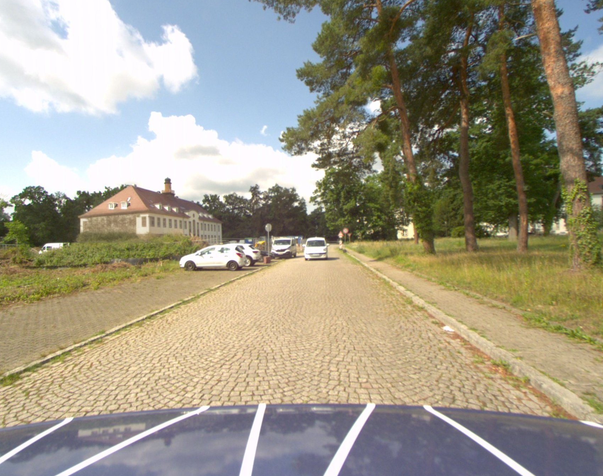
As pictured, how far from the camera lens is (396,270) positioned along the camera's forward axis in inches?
624

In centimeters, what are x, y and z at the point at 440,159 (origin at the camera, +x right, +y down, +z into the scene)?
(1010, -579, 2549)

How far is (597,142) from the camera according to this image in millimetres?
51531

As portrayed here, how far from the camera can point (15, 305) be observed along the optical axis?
8359 mm

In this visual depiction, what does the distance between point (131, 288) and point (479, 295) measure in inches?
454

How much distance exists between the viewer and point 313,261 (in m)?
24.0

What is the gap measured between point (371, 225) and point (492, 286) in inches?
2356

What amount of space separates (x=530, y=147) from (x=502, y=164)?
347 centimetres

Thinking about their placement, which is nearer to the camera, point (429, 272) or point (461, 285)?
point (461, 285)

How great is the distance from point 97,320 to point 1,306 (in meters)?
3.83

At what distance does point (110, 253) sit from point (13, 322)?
23.1 m

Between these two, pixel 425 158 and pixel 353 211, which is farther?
pixel 353 211

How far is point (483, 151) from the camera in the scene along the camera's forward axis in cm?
4805

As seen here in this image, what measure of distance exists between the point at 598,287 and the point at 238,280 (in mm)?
11096

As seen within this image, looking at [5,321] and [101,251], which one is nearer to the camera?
[5,321]

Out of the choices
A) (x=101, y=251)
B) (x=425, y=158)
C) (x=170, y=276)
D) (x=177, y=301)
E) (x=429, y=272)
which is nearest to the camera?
(x=177, y=301)

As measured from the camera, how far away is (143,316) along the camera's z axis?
24.7 ft

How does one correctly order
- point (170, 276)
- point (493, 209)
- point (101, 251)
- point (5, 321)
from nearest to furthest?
point (5, 321)
point (170, 276)
point (101, 251)
point (493, 209)

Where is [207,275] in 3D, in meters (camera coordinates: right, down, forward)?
(-5.10, 1.98, 16.63)

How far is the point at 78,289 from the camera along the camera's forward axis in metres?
10.5

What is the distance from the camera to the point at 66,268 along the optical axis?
74.5ft

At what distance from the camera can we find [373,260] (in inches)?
927

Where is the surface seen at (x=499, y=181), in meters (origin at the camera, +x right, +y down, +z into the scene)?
(27.19, -7.91, 49.03)
